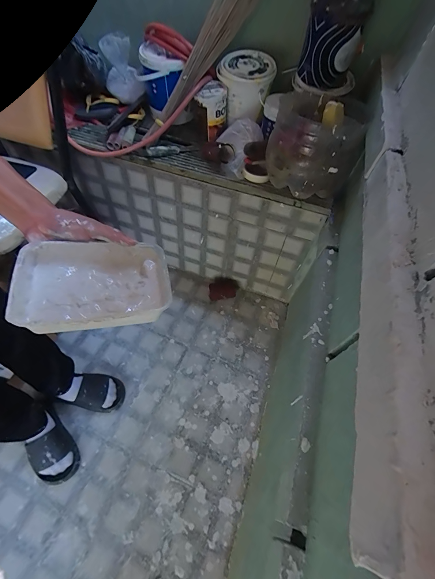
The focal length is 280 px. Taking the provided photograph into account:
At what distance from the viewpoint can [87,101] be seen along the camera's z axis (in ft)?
3.05

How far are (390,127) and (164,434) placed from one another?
1054 millimetres

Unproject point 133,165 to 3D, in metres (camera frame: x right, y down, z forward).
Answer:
(-0.270, -0.401, 0.886)

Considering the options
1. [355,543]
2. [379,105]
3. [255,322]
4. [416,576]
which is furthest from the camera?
[255,322]

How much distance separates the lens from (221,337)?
114.4 cm

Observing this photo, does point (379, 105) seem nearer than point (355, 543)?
No

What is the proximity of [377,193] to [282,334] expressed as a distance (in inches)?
29.24

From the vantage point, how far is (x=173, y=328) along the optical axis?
1.15 meters

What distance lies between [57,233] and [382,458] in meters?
0.42

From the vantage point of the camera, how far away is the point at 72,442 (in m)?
0.91

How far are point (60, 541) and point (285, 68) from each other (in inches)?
59.60

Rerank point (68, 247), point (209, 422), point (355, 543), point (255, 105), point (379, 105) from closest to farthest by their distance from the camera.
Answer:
point (355, 543) → point (68, 247) → point (379, 105) → point (255, 105) → point (209, 422)

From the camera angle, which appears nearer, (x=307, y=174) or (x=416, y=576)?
(x=416, y=576)

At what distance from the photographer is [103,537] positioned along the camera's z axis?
0.81 metres

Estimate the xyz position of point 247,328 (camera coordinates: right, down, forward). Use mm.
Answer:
(128, 160, 1163)

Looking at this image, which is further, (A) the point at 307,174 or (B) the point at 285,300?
(B) the point at 285,300

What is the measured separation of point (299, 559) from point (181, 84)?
1109mm

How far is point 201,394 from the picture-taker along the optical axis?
1.02 meters

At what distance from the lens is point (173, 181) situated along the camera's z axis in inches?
35.22

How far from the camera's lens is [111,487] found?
0.88 meters

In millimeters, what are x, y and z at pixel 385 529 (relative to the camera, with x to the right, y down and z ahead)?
(135, 192, 229)

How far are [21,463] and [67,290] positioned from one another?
878mm

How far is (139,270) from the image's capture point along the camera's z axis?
1.307 feet
